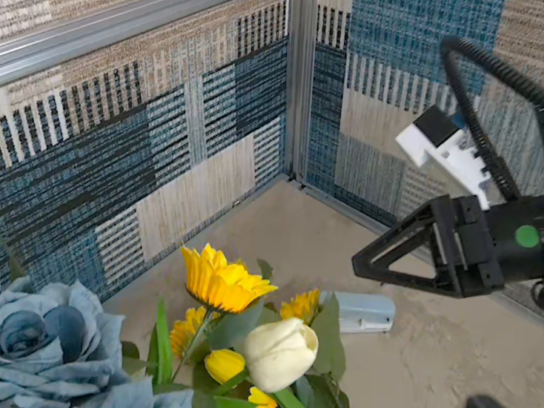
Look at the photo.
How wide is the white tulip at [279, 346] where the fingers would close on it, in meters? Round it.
0.04 meters
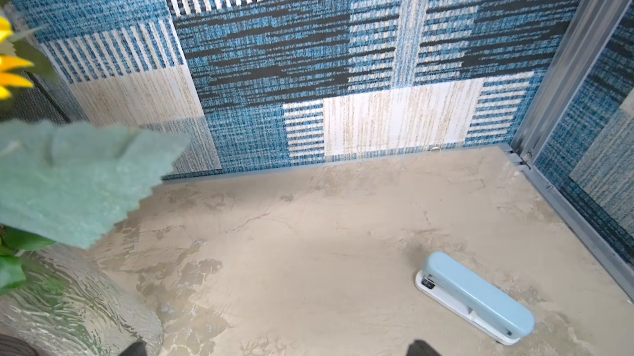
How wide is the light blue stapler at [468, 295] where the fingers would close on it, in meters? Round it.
0.05 meters
